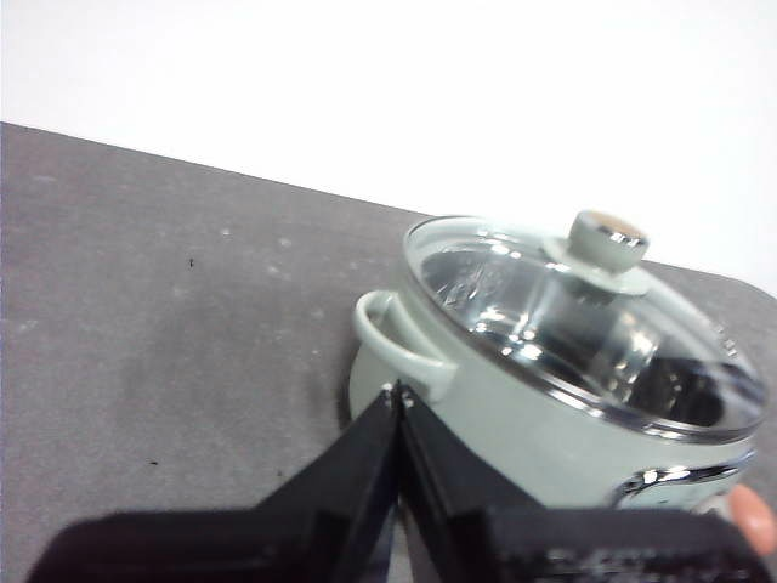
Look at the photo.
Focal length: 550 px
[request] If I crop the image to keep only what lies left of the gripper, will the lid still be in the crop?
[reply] no
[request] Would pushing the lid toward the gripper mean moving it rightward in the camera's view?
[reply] no
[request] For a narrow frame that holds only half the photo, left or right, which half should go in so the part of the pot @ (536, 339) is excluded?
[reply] left
